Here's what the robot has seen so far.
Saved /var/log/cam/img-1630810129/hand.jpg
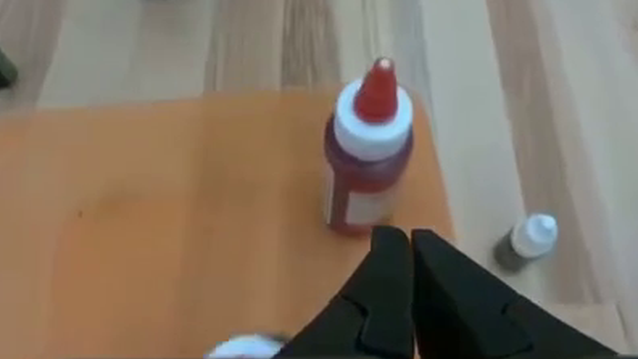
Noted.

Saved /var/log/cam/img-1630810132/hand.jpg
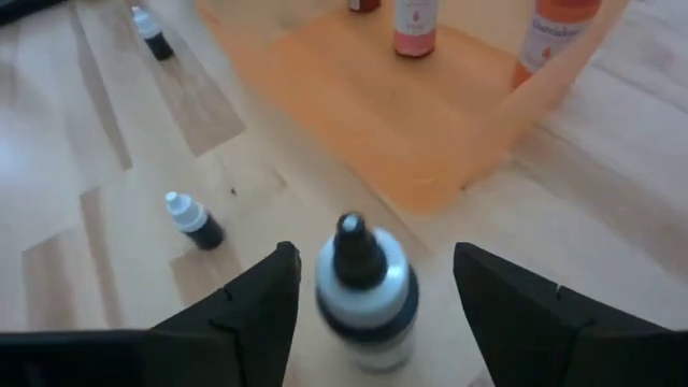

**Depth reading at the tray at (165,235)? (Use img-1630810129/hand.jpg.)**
26.6 centimetres

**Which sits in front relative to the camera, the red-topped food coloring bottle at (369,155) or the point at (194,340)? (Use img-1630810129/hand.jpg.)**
the red-topped food coloring bottle at (369,155)

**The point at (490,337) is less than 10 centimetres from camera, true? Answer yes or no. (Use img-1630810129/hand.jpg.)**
yes

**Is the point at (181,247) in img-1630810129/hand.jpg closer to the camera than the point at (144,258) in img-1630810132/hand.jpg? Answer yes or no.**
no

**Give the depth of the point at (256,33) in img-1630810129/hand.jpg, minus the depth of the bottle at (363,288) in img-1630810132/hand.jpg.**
22.6 centimetres

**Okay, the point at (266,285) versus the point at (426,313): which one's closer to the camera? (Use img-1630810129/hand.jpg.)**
the point at (426,313)

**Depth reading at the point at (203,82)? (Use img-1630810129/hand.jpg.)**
30.3 centimetres

